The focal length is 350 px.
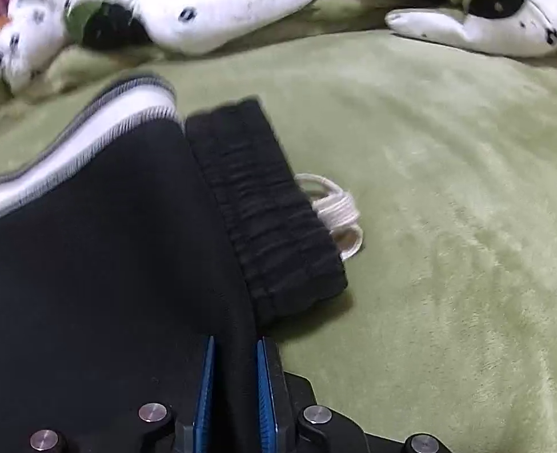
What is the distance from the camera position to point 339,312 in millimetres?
155

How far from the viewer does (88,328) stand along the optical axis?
0.127 meters

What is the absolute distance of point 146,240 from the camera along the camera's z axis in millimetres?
140

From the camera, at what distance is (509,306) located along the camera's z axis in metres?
0.137

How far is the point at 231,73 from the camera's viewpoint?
1.368ft

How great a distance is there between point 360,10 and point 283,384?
55.9 centimetres

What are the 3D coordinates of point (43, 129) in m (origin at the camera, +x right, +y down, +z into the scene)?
(-0.361, -0.163, 0.449)

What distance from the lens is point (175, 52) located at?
1.706ft

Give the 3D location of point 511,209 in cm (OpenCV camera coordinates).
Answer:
(14.1, -1.3, 17.9)

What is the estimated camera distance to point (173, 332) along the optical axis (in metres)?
0.121

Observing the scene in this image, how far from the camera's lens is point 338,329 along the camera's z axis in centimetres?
14.9

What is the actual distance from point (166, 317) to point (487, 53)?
1.629 feet

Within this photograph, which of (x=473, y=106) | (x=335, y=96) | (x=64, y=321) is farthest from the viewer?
(x=335, y=96)

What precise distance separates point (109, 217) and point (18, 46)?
0.624 metres

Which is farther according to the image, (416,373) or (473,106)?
(473,106)

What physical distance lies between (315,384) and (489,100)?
30.2 cm

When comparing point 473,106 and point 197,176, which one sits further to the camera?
point 473,106

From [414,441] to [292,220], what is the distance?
0.105m

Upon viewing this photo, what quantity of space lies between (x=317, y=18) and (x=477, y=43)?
0.805 feet

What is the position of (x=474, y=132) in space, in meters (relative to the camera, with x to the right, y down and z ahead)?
(0.157, -0.076, 0.241)

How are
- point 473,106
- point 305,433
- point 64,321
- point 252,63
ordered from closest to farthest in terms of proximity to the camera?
1. point 305,433
2. point 64,321
3. point 473,106
4. point 252,63

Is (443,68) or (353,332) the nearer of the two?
(353,332)

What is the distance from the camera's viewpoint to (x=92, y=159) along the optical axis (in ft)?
0.544
